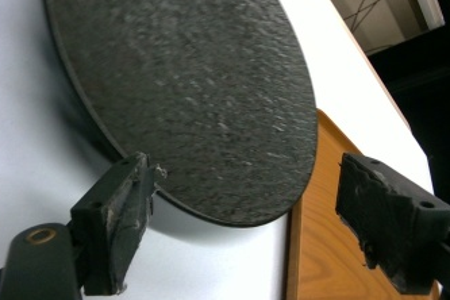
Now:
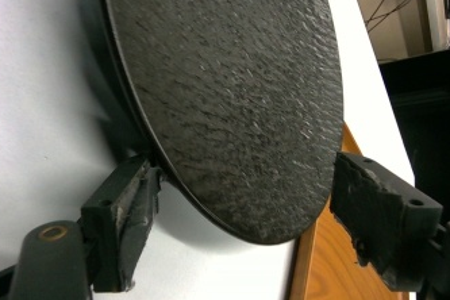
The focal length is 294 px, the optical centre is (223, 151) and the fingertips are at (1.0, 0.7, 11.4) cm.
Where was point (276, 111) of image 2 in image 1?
[243, 110]
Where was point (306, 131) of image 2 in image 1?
[278, 125]
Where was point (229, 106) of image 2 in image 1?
[192, 112]
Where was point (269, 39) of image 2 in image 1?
[227, 49]
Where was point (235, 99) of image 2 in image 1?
[198, 105]
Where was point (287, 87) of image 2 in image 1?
[252, 88]
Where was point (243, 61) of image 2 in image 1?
[202, 71]
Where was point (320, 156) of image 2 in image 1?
[297, 145]
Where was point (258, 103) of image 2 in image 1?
[223, 106]
